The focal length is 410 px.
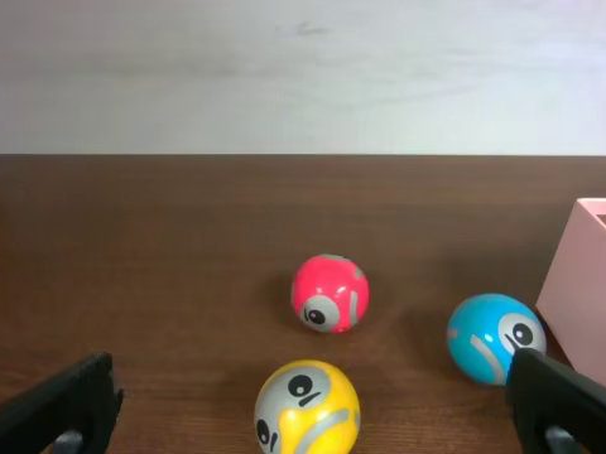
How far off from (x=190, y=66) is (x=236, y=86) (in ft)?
0.222

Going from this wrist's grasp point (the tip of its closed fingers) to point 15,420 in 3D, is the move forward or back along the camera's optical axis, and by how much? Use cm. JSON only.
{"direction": "back", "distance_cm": 2.9}

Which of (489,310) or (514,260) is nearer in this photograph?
(489,310)

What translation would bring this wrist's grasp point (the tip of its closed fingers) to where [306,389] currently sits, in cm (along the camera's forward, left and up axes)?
(11.3, 0.1, -4.9)

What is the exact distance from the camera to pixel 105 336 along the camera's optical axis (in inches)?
12.78

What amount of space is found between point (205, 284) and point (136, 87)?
361 millimetres

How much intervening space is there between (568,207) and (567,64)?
0.671 feet

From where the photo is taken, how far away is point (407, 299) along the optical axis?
348 mm

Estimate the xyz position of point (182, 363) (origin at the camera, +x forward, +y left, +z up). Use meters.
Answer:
(0.299, 0.087, -0.099)

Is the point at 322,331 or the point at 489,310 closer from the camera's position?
the point at 489,310

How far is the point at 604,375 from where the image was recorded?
0.234 meters

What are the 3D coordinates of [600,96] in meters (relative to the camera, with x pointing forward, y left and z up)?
(0.544, -0.409, 0.180)

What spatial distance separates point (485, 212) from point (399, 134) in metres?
0.190

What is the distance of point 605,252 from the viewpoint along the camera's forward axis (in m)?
0.232

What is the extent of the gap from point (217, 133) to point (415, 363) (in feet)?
1.489

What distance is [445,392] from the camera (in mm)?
269

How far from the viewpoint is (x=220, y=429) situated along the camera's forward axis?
0.835 feet

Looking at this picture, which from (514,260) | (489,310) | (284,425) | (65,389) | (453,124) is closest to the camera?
(65,389)

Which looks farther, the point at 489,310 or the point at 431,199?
the point at 431,199

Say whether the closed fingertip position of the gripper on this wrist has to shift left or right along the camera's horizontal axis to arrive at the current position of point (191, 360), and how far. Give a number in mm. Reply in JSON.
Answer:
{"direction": "left", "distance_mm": 84}

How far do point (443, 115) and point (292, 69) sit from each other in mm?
222

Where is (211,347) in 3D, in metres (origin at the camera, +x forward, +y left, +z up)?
(0.311, 0.069, -0.091)

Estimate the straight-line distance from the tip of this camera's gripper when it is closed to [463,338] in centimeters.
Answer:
19.3

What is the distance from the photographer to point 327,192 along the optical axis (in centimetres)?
51.7

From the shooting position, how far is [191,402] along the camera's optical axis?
271 mm

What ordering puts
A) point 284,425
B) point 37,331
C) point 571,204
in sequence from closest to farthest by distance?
point 284,425, point 37,331, point 571,204

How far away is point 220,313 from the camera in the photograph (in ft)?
1.120
